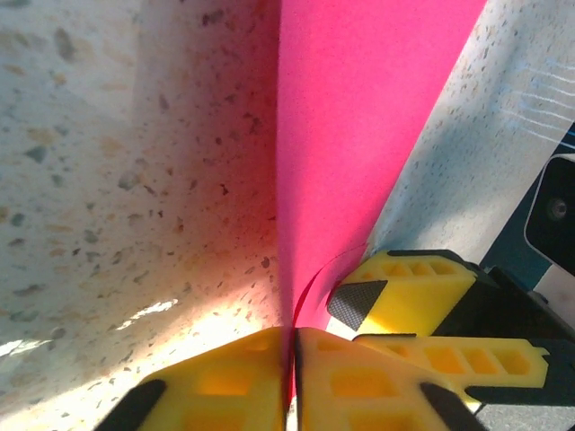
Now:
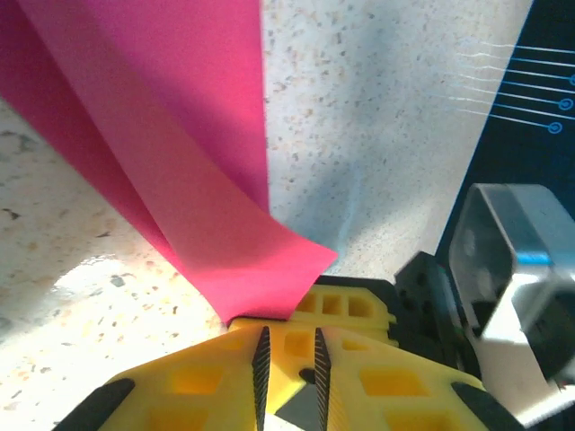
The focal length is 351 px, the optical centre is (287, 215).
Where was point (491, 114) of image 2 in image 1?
[562, 142]
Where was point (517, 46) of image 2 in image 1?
out of view
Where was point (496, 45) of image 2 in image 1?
out of view
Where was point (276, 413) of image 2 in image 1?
hidden
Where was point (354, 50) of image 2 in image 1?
[492, 67]
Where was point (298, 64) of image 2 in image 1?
[451, 75]
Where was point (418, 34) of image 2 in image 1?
[541, 56]
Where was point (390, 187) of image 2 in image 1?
[467, 203]
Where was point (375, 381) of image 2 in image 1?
on the gripper
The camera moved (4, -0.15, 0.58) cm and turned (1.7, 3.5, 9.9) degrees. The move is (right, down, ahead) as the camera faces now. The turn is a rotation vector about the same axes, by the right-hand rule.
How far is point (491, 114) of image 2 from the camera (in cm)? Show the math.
Same point in image 1: (562, 142)
Lens distortion: small
Without the rotation = (562, 142) rotated by (-1.7, -3.5, -9.9) degrees = (513, 114)
Disparity in x = 513 - 491 = 22 px
Pixels from centre = 513 - 287 = 226 px
Depth = (focal length * move right - pixels from centre * move ahead) / disparity = (351 * 4 - 226 * 0.58) / 22 = (1404 - 131.08) / 22 = 1272.92 / 22 = 57.9 cm
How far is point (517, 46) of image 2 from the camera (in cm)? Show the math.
Same point in image 1: out of view, so can't triangulate
Depth ~ 54.6 cm
